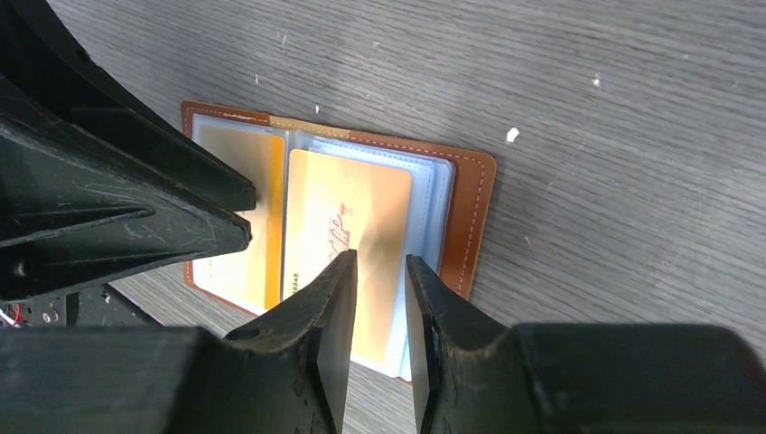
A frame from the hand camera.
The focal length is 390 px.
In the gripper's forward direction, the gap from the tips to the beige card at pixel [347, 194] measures 2.5 cm.
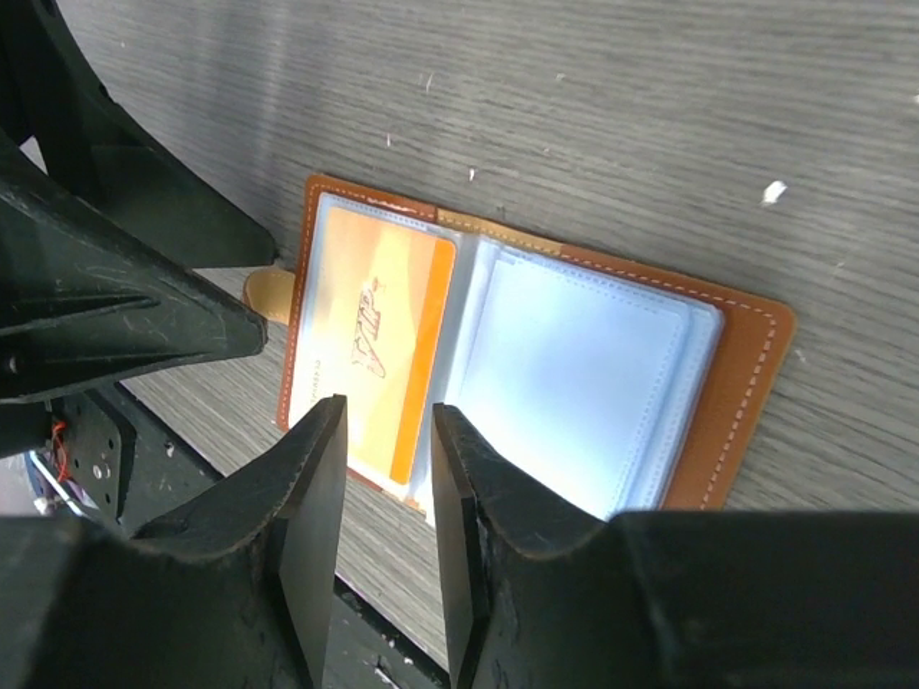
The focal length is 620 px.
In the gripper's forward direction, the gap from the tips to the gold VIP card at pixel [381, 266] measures 6.7 cm.
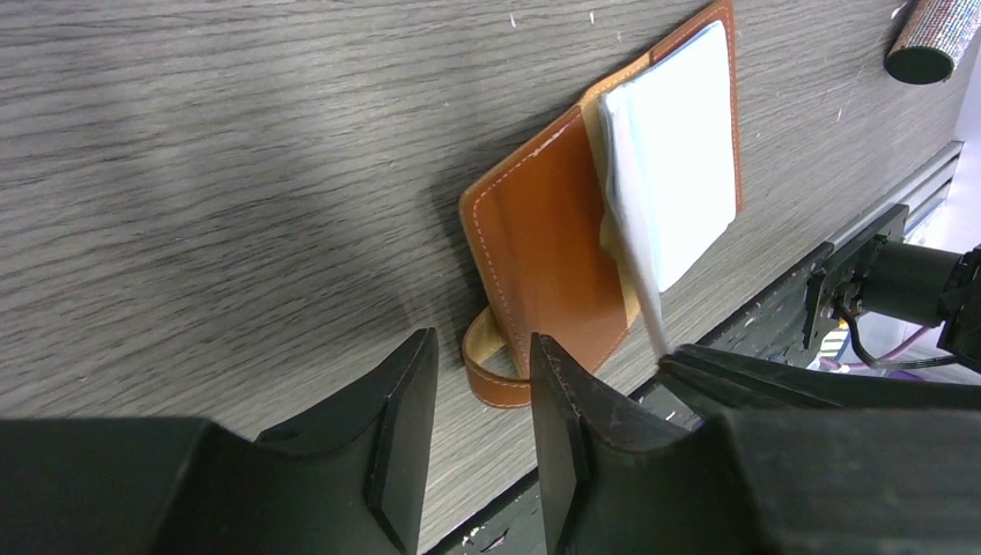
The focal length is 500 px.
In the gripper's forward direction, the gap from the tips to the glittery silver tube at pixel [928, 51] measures 24.2 cm.
